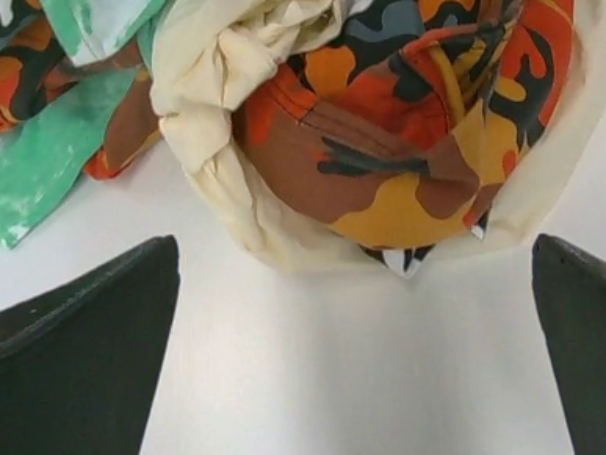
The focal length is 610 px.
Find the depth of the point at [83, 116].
49 cm
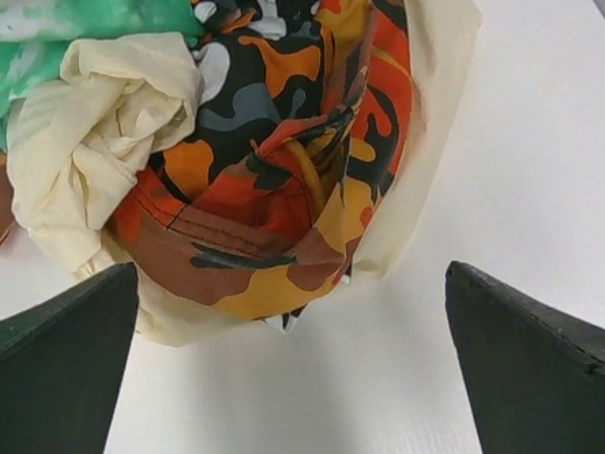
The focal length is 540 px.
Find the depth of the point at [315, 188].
26 cm
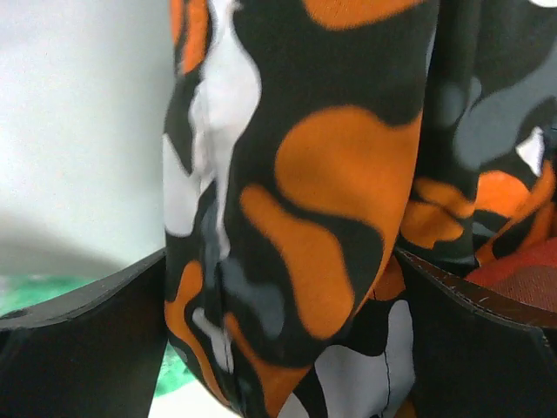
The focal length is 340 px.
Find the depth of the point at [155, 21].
14 cm
